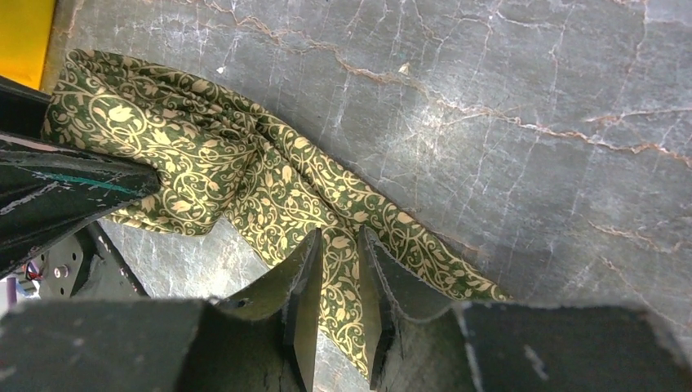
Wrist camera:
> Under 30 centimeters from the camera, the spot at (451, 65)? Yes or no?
yes
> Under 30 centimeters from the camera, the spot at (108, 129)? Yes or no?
yes
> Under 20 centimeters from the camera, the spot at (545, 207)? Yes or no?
yes
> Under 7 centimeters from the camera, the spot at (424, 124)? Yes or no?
no
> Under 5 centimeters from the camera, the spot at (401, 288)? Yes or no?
no
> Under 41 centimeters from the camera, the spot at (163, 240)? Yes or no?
yes
